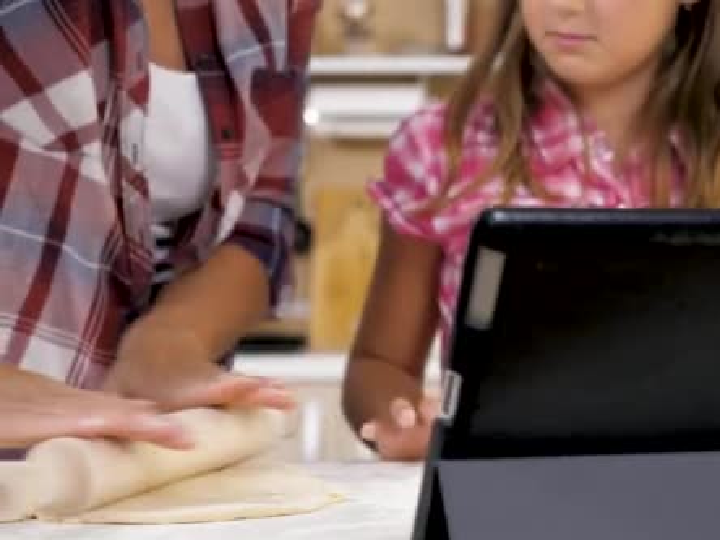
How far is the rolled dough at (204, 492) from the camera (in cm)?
147.7
